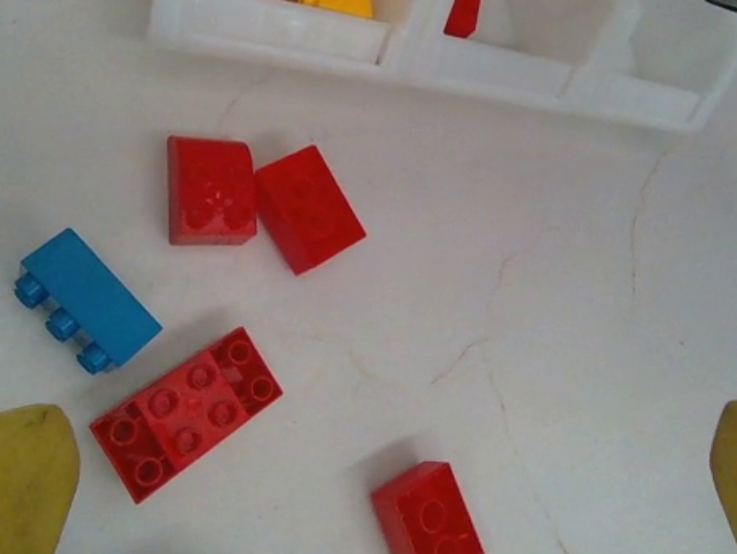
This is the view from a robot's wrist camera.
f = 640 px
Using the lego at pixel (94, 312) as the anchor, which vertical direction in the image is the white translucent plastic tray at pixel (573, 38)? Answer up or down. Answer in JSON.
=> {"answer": "up"}
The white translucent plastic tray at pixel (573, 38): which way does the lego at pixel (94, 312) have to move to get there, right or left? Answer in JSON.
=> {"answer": "right"}
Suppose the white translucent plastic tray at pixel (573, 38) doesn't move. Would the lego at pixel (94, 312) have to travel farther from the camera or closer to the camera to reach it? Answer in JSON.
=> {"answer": "farther"}
